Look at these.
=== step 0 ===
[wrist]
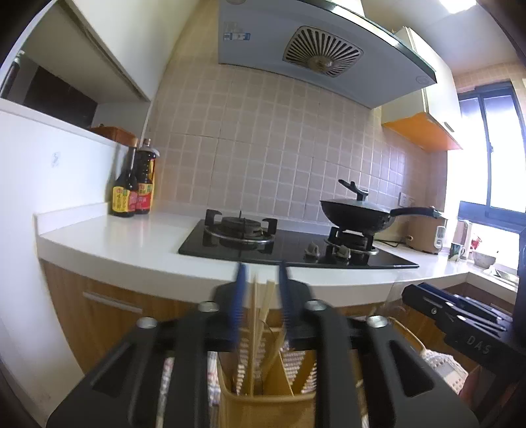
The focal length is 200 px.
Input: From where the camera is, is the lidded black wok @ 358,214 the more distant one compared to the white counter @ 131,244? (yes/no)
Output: Yes.
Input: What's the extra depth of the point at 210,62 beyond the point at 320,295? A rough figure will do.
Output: 0.41 metres.
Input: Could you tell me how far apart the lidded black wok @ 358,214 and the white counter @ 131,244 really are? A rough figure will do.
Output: 0.64 metres.
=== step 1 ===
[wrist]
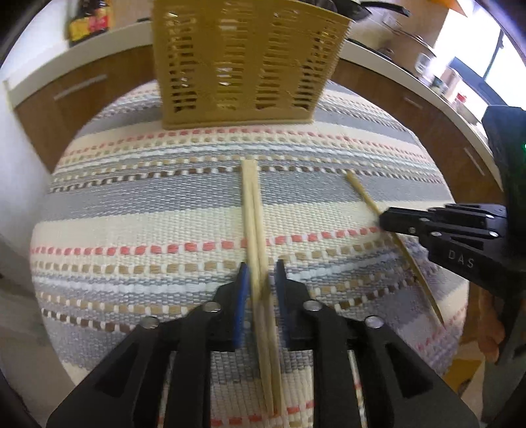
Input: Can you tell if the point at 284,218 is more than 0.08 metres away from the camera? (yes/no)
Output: Yes.
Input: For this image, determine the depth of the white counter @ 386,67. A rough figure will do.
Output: 0.36 metres.
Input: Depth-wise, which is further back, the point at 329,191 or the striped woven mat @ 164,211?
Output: The point at 329,191.
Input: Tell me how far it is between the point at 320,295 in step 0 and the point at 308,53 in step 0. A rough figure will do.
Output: 0.90 metres.
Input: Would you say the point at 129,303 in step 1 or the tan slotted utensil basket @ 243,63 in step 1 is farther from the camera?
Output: The tan slotted utensil basket @ 243,63 in step 1.
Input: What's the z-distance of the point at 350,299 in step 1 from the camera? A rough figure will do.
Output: 0.13 metres.
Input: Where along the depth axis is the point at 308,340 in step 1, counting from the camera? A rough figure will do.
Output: 0.07 metres.
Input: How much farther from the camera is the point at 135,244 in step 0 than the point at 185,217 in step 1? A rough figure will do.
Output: 0.22 metres.
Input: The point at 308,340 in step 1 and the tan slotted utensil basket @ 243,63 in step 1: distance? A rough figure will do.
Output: 0.21 metres.
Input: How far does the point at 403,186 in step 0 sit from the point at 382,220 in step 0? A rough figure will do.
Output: 0.73 metres.
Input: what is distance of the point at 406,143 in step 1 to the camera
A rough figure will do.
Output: 0.28 metres.
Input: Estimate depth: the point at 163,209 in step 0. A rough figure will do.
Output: 0.83 metres.
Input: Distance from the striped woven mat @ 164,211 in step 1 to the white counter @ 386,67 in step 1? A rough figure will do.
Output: 0.62 metres.
